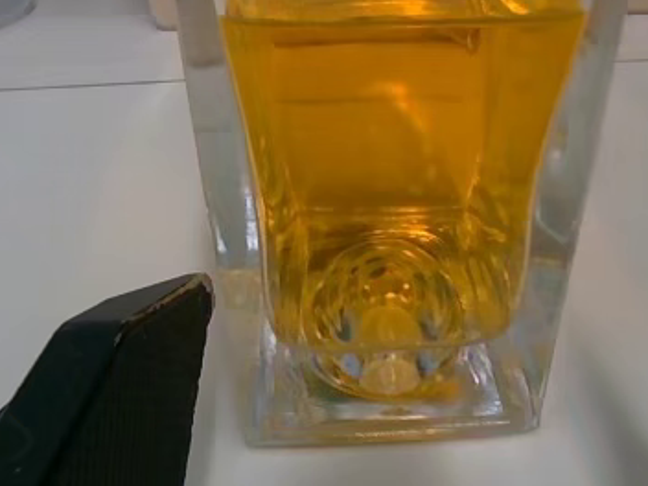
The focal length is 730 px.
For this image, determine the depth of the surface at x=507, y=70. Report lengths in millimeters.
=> 101 mm
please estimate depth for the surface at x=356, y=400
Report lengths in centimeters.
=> 12.9 cm
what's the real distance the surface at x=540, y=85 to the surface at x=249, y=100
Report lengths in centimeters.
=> 4.2 cm
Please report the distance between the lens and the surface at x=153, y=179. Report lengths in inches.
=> 7.8 in
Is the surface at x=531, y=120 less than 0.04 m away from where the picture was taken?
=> no
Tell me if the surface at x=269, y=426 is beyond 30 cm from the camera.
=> no
